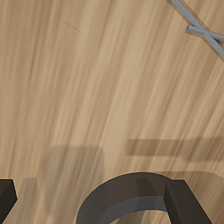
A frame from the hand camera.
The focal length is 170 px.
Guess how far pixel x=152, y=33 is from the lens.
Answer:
approx. 10.2 centimeters
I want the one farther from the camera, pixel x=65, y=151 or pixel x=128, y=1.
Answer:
pixel x=65, y=151
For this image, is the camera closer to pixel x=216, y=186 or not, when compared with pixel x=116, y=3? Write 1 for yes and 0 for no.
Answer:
0
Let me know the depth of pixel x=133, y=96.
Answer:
approx. 11.2 centimeters
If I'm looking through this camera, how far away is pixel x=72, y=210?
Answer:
approx. 13.4 centimeters
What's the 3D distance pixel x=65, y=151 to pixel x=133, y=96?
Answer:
approx. 6.0 centimeters
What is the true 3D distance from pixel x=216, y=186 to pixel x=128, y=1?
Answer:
approx. 15.5 centimeters
